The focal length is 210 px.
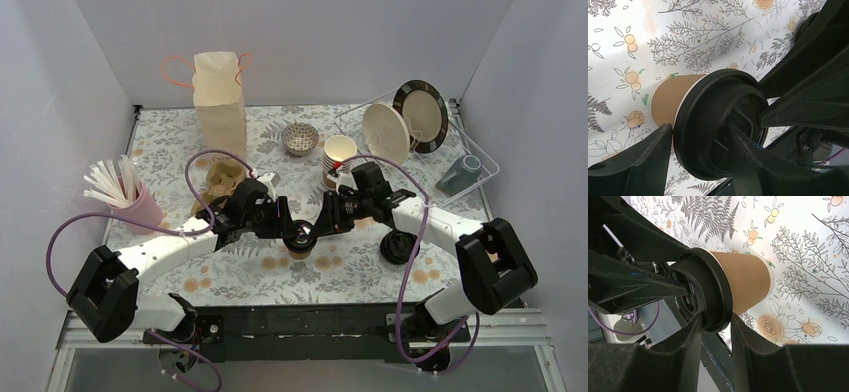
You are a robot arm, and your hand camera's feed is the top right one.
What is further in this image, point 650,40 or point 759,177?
point 650,40

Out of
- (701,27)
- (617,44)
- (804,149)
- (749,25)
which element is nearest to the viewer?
(617,44)

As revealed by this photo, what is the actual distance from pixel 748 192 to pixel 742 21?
0.236 m

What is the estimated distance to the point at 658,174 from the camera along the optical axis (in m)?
0.101

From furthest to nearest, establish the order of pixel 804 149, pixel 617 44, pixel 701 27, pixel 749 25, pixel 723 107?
pixel 804 149 > pixel 749 25 > pixel 701 27 > pixel 617 44 > pixel 723 107

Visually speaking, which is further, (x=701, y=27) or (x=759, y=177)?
(x=701, y=27)

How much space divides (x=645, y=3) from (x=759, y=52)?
171 millimetres

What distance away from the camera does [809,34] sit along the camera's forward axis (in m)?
0.163

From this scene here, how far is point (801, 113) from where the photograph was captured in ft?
0.517

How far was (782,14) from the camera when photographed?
31.8cm

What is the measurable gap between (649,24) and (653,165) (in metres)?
0.156

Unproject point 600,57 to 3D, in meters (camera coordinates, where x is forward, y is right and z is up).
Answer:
(0.178, -0.108, 0.037)

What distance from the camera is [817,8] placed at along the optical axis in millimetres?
370

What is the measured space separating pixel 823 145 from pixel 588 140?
47.5 cm

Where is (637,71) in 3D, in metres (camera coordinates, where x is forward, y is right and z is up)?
(0.200, -0.082, 0.027)

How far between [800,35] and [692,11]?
0.624 ft

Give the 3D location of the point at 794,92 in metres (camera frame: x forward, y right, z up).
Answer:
(0.150, 0.053, 0.004)

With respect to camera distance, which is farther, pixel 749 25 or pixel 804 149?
pixel 804 149

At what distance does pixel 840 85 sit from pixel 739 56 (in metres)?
0.155

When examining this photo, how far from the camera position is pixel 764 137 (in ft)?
0.577

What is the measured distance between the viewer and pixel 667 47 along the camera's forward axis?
8.52 inches

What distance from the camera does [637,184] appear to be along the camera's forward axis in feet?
0.222

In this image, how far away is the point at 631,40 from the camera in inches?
7.55
